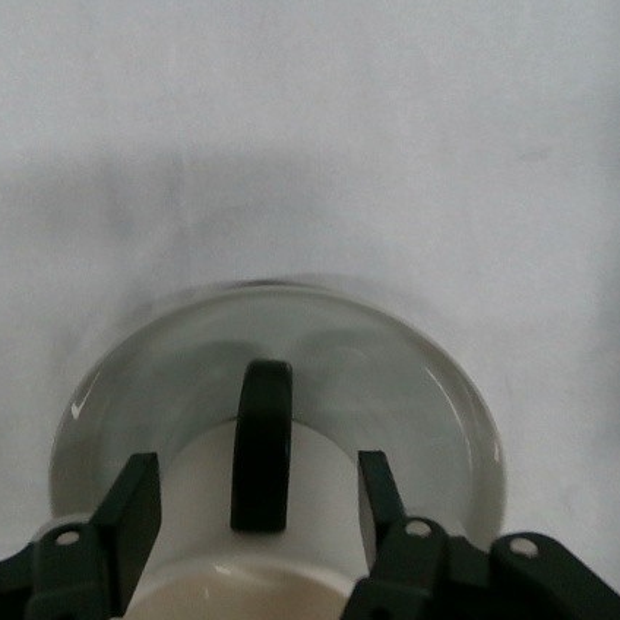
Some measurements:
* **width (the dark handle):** 16 mm
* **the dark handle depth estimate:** 162 mm
